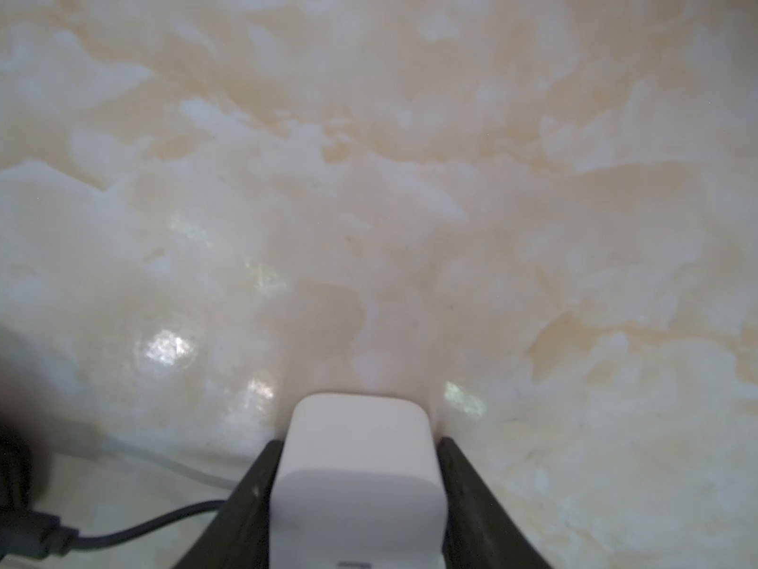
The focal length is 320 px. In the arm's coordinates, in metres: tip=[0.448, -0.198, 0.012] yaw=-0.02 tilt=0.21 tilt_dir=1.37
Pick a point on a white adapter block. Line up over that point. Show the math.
White adapter block: at (359, 494)
Where the gripper would land: (363, 457)
Offset right in the picture ≈ -0.002 m
Offset up in the picture ≈ 0.012 m, after correcting for the viewing angle (in raw pixels, the point is below the landing spot)
Picture right, in the arm's axes = (cos(yaw), sin(yaw)) = (cos(-0.02), sin(-0.02)) = (1.000, -0.020)
Picture up, in the arm's axes = (-sin(yaw), cos(yaw)) = (0.020, 1.000)
Move = offset right × picture right + offset up × picture up = -0.002 × (1.000, -0.020) + 0.012 × (0.020, 1.000) = (-0.002, 0.012) m
New position = tip + move = (0.448, -0.198) + (-0.002, 0.012) = (0.446, -0.186) m
Length of the move = √((-0.002)² + 0.012²) = 0.012 m
Lined up to begin with (within 0.02 m)? 0.012 < 0.02, so yes
